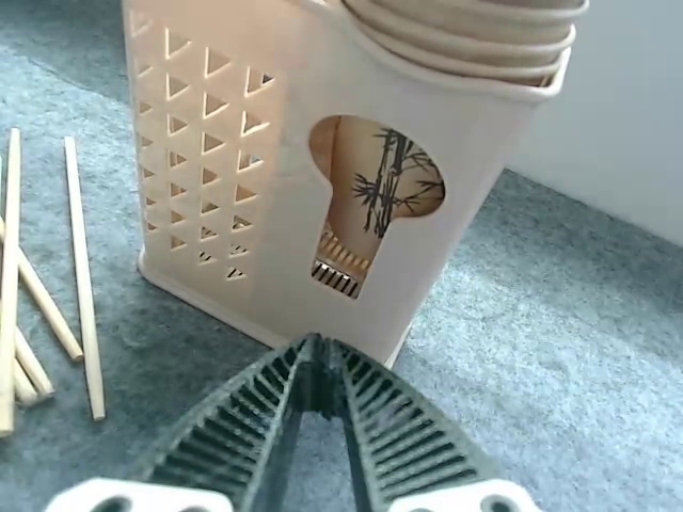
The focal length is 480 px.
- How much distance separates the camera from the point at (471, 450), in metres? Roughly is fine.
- 0.09m
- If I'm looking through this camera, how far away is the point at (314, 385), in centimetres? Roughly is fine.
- 12cm
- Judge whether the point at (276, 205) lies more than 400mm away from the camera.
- nope
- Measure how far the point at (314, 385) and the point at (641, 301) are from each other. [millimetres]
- 313mm
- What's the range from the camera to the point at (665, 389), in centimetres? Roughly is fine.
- 29cm
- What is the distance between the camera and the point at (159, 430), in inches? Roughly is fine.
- 8in
